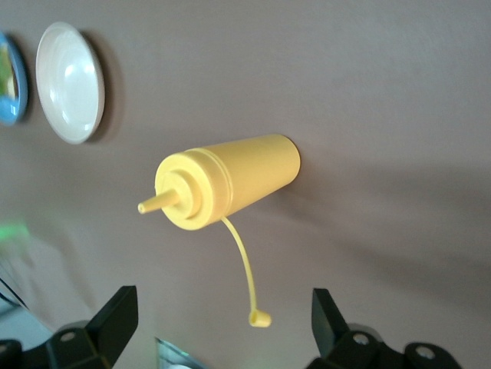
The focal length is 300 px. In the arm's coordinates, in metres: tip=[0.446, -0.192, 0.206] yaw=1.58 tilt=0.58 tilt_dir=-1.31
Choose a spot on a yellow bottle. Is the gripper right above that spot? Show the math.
Yellow bottle: at (226, 181)
Where the gripper would land: (334, 198)
Error right in the picture ≈ -0.045 m
Error up in the picture ≈ 0.045 m
Picture right, in the arm's axes = (cos(yaw), sin(yaw)) = (cos(1.58), sin(1.58)) = (-0.009, 1.000)
Picture up, in the arm's axes = (-sin(yaw), cos(yaw)) = (-1.000, -0.009)
Move = error right × picture right + error up × picture up = -0.045 × (-0.009, 1.000) + 0.045 × (-1.000, -0.009) = (-0.045, -0.045) m
Goal = tip + move = (0.446, -0.192) + (-0.045, -0.045) = (0.401, -0.237) m
Length of the move = √((-0.045)² + (-0.045)²) = 0.064 m
Lined up (within 0.02 m)? 0.064 ≥ 0.02, so no
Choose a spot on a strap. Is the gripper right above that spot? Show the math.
Strap: at (260, 317)
Where the gripper would land: (334, 198)
Error right in the picture ≈ 0.006 m (measured parallel to the ground, though from here the point appears left of the landing spot)
Error up in the picture ≈ -0.031 m
Picture right, in the arm's axes = (cos(yaw), sin(yaw)) = (cos(1.58), sin(1.58)) = (-0.009, 1.000)
Picture up, in the arm's axes = (-sin(yaw), cos(yaw)) = (-1.000, -0.009)
Move = error right × picture right + error up × picture up = 0.006 × (-0.009, 1.000) + (-0.031) × (-1.000, -0.009) = (0.031, 0.006) m
Goal = tip + move = (0.446, -0.192) + (0.031, 0.006) = (0.477, -0.186) m
Length of the move = √(0.031² + 0.006²) = 0.032 m
Lined up (within 0.02 m)? 0.032 ≥ 0.02, so no
